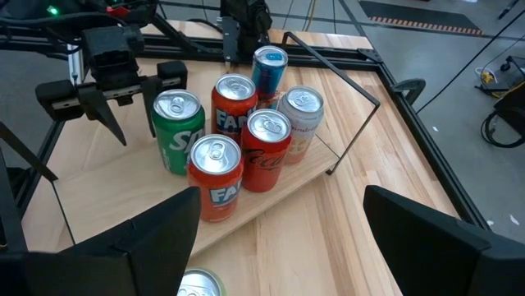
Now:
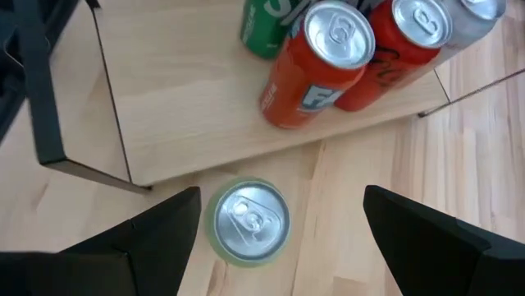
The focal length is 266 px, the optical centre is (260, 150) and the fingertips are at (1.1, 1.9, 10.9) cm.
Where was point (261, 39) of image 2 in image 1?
[178, 165]
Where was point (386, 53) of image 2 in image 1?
[256, 151]
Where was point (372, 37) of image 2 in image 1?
[238, 147]
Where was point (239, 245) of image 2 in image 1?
out of view
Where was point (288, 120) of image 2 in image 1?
[213, 215]
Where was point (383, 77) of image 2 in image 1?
[265, 165]
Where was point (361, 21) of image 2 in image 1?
[229, 140]
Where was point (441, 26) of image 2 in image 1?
[285, 125]
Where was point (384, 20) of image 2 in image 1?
[247, 133]
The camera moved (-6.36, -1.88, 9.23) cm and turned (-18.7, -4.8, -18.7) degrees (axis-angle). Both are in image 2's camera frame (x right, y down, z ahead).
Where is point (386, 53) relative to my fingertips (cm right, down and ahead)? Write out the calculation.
In image 1: (256, 151)
Lens distortion: small
Without the rotation = (256, 151) rotated by (18.7, 4.8, 18.7) degrees = (293, 65)
Parallax in x = 293 − 386 = -93 px
Pixels from centre = 293 − 260 = 33 px
Depth = (focal length × move right − pixels from centre × move ahead) / parallax = (266 × (-6.36) − 33 × 9.23) / (-93) = (-1691.76 − 304.59) / (-93) = -1996.35 / (-93) = 21.5 cm
Right of the camera = (x − centre x) × depth / focal length = (386 − 260) × 21.5 / 266 = 10.2 cm
Down from the camera = (y − centre y) × depth / focal length = (53 − 150) × 21.5 / 266 = -7.8 cm
From the fingertips = (right, down, depth) − fingertips = (10.2, -7.8, 21.5) − (1.1, 1.9, 10.9) = (9.1, -9.7, 10.6) cm
Would the fingertips close on that exact spot? no
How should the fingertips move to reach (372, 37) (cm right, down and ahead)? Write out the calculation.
In image 1: (238, 147)
Lens distortion: small
Without the rotation = (238, 147) rotated by (18.7, 4.8, 18.7) degrees = (276, 55)
Parallax in x = 276 − 372 = -96 px
Pixels from centre = 276 − 260 = 16 px
Depth = (focal length × move right − pixels from centre × move ahead) / parallax = (266 × (-6.36) − 16 × 9.23) / (-96) = (-1691.76 − 147.68) / (-96) = -1839.44 / (-96) = 19.2 cm
Right of the camera = (x − centre x) × depth / focal length = (372 − 260) × 19.2 / 266 = 8.1 cm
Down from the camera = (y − centre y) × depth / focal length = (37 − 150) × 19.2 / 266 = -8.2 cm
From the fingertips = (right, down, depth) − fingertips = (8.1, -8.2, 19.2) − (1.1, 1.9, 10.9) = (7.0, -10.1, 8.3) cm
Would the fingertips close on that exact spot? no
